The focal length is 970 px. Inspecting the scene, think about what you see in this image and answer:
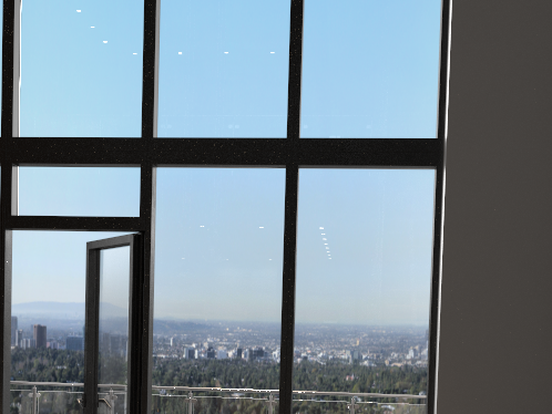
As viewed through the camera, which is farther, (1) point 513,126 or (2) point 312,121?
(2) point 312,121

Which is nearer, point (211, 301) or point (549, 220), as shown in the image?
point (549, 220)

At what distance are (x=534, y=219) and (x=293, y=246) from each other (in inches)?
52.9

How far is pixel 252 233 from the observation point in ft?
19.1

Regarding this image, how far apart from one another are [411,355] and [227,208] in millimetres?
1392

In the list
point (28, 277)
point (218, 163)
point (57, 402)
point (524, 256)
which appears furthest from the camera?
point (28, 277)

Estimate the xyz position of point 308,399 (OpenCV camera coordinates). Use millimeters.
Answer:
(197, 1132, 5670)

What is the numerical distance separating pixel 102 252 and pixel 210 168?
1048 mm

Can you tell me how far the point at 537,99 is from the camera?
5.52 meters

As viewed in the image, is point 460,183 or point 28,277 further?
point 28,277

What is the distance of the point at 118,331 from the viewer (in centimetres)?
608

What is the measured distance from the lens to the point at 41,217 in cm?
582

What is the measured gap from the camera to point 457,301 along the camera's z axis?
5.41m

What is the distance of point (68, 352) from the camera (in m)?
23.3

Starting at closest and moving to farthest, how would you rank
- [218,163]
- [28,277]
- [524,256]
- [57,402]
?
[524,256] → [218,163] → [57,402] → [28,277]

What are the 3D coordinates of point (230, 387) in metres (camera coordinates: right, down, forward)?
(-0.27, 1.08, 5.71)

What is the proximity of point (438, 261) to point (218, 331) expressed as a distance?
1341 millimetres

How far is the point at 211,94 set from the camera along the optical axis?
19.5 ft

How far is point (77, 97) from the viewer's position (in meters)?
6.00

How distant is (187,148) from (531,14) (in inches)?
79.7

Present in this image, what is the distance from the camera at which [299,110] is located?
5778 millimetres

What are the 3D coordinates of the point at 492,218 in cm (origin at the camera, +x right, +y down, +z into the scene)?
(119, 7, 545)

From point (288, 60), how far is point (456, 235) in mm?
1440
